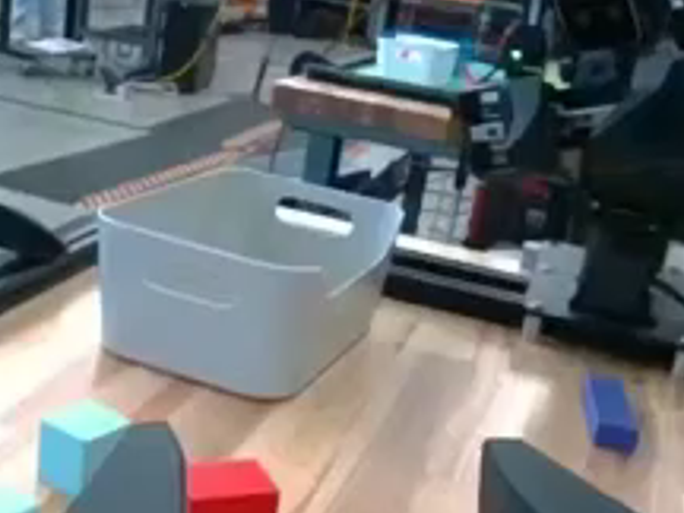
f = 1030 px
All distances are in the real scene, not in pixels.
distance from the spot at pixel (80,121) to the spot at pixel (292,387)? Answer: Somewhere around 164.8 in.
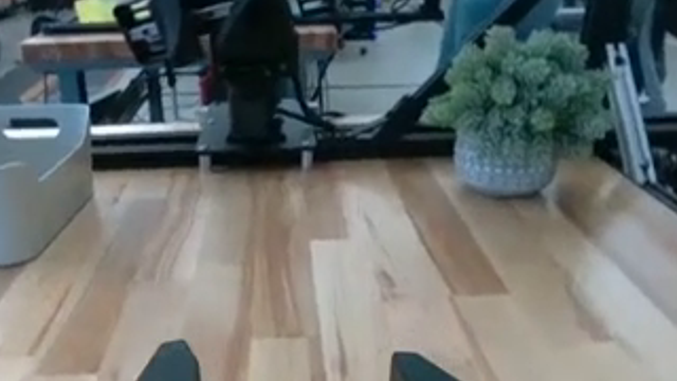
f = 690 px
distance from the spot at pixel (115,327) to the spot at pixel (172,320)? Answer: Somewhere around 1.4 in.
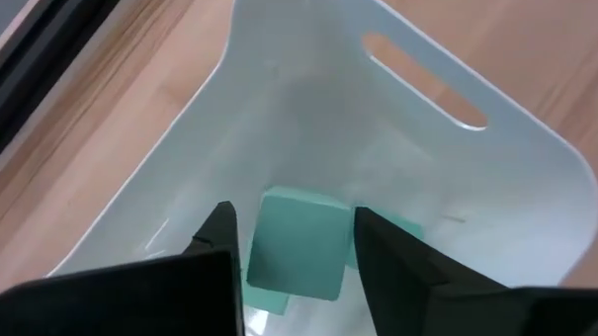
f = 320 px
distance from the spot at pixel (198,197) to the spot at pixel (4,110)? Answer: Somewhere around 4.5 in.
